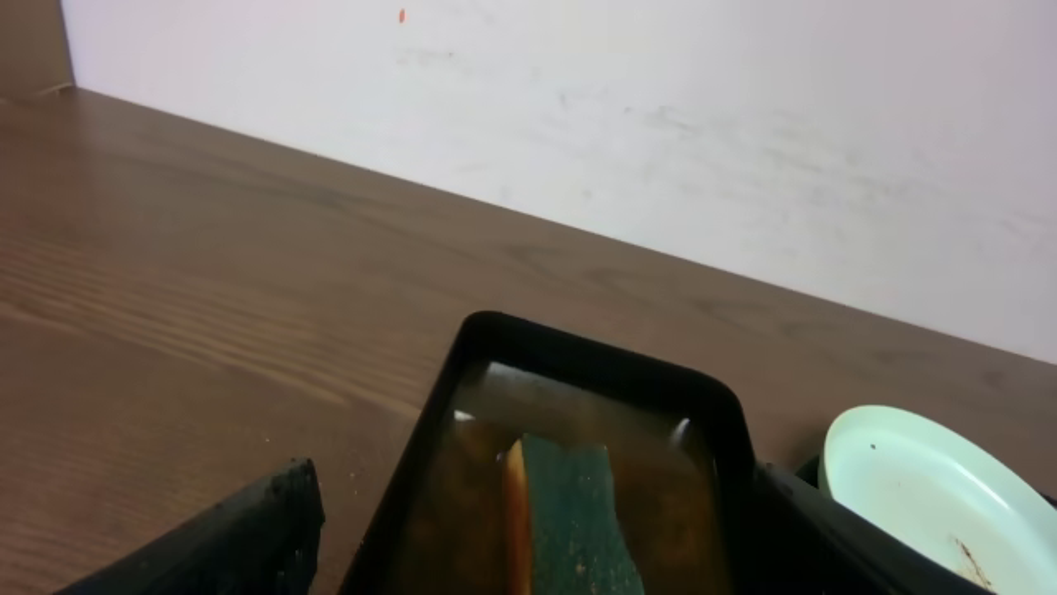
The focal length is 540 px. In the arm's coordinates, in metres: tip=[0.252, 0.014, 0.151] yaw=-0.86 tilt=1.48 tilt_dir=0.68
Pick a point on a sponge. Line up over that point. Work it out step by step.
Sponge: pixel (568, 513)
Going straight down, the gripper lands: below the picture
Gap right in the picture ≈ 0.055 m
Gap up in the picture ≈ 0.101 m
Picture right, in the arm's axes = (cos(yaw), sin(yaw)) = (cos(-0.86), sin(-0.86)) = (0.652, -0.758)
Picture up, in the arm's axes = (-sin(yaw), cos(yaw)) = (0.758, 0.652)
Move = gap right * picture right + gap up * picture up = 0.055 * (0.652, -0.758) + 0.101 * (0.758, 0.652) = (0.112, 0.024) m
Goal = tip + move = (0.252, 0.014) + (0.112, 0.024) = (0.364, 0.038) m
Distance to move = sqrt(0.112^2 + 0.024^2) = 0.115 m
Already lined up (within 0.02 m)? 0.115 >= 0.02, so no
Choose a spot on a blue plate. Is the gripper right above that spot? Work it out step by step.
Blue plate: pixel (933, 486)
Going straight down, the gripper lands: below the picture
Gap right in the picture ≈ 0.320 m
Gap up in the picture ≈ 0.177 m
Picture right, in the arm's axes = (cos(yaw), sin(yaw)) = (cos(-0.86), sin(-0.86)) = (0.652, -0.758)
Picture up, in the arm's axes = (-sin(yaw), cos(yaw)) = (0.758, 0.652)
Move = gap right * picture right + gap up * picture up = 0.320 * (0.652, -0.758) + 0.177 * (0.758, 0.652) = (0.343, -0.127) m
Goal = tip + move = (0.252, 0.014) + (0.343, -0.127) = (0.595, -0.113) m
Distance to move = sqrt(0.343^2 + (-0.127)^2) = 0.366 m
Lined up (within 0.02 m)? 0.366 >= 0.02, so no
